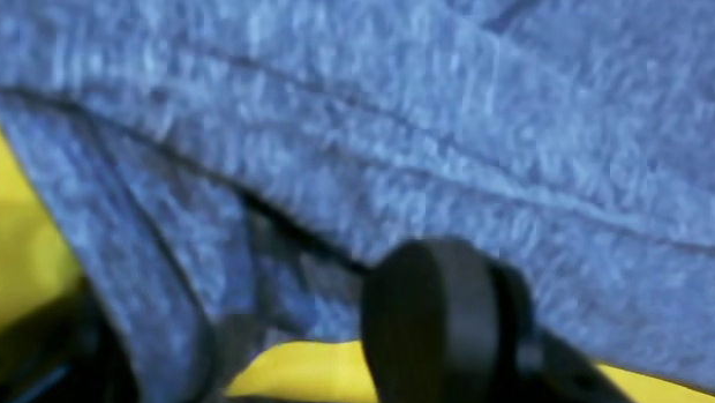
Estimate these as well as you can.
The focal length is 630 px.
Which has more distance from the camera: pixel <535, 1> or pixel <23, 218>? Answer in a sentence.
Pixel <535, 1> is farther.
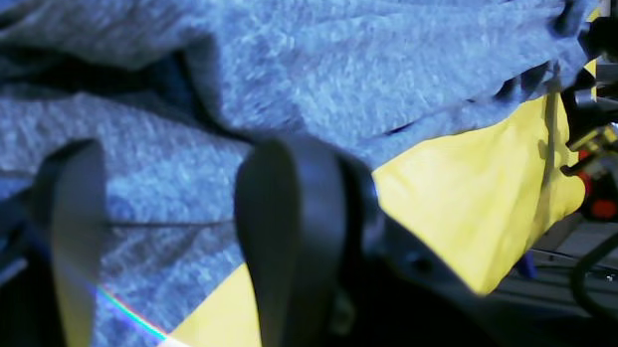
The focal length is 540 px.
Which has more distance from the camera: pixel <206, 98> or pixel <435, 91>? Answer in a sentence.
Pixel <435, 91> is farther.
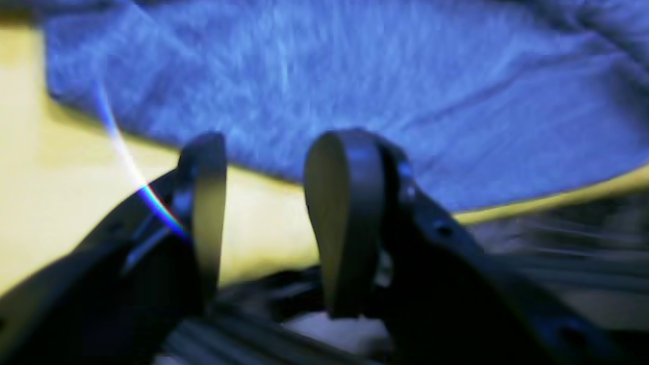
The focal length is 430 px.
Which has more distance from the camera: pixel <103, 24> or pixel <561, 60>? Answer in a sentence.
Pixel <561, 60> is farther.
